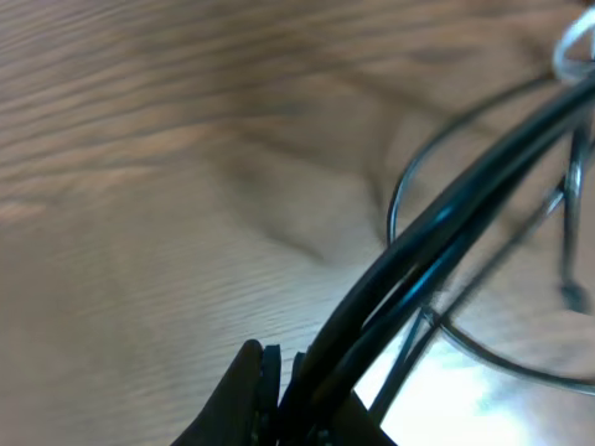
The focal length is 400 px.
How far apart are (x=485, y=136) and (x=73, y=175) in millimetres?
251

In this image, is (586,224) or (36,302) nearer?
(586,224)

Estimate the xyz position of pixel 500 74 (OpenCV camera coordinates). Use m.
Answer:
(0.116, -0.085, 0.232)

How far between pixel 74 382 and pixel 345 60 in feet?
0.86

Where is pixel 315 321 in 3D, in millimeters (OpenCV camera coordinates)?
(11, 60, 244)

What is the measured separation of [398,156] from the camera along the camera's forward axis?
0.24 meters

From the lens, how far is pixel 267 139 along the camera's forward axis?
0.793 feet

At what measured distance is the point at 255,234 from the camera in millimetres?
244

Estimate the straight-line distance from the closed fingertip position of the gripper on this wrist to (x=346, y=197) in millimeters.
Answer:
156

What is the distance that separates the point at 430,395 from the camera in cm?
24.2

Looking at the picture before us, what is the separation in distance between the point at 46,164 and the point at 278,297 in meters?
0.17

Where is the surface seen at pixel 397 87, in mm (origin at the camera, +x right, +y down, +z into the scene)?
(58, -79, 236)

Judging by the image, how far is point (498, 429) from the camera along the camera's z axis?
0.24 meters

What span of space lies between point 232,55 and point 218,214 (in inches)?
3.81

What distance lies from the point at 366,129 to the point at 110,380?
0.22 meters

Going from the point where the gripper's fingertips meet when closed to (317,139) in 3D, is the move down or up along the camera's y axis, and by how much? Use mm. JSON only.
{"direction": "up", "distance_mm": 84}

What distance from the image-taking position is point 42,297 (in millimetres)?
254

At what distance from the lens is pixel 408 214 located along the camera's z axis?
9.39 inches

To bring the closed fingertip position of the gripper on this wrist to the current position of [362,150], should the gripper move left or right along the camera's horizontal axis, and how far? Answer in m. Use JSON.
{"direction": "right", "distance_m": 0.042}

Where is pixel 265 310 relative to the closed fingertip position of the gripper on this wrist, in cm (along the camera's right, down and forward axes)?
(-1.6, 1.9, 15.0)

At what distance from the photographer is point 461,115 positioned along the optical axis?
0.23 metres

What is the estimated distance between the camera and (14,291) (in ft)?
0.84

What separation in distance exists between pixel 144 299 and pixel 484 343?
8.17 inches
